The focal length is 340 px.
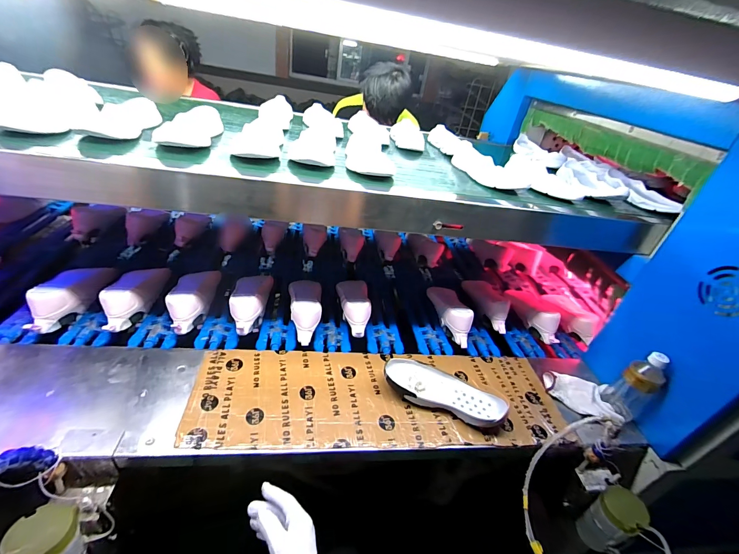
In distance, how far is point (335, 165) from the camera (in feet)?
2.434

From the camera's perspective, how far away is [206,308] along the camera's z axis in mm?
855

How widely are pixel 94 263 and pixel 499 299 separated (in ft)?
3.954

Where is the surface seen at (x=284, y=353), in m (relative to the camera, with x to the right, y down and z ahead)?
(-0.190, 0.170, 0.753)

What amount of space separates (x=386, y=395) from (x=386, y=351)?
169mm

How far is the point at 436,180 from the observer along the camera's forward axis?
766mm

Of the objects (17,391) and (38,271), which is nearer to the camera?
(17,391)

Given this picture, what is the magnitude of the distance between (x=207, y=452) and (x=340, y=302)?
457mm

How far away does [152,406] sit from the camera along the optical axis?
61.2 cm

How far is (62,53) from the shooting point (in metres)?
1.251

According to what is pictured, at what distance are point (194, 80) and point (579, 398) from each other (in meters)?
1.768

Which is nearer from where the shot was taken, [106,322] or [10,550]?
[10,550]

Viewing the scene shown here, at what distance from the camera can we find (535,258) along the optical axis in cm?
121.9

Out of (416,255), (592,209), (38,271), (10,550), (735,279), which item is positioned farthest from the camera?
(416,255)

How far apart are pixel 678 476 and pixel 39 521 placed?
120.1 centimetres

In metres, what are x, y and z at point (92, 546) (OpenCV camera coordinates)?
(-0.457, 0.445, 0.557)

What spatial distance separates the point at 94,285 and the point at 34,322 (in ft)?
0.511

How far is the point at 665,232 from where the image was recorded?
0.684m

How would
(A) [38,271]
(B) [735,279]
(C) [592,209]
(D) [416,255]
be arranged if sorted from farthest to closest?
1. (D) [416,255]
2. (A) [38,271]
3. (C) [592,209]
4. (B) [735,279]

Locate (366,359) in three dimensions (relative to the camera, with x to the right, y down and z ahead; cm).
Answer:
(-0.8, 19.0, 77.7)

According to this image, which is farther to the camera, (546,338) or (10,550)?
(546,338)

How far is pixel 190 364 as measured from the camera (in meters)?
0.696

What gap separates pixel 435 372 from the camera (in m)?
0.734
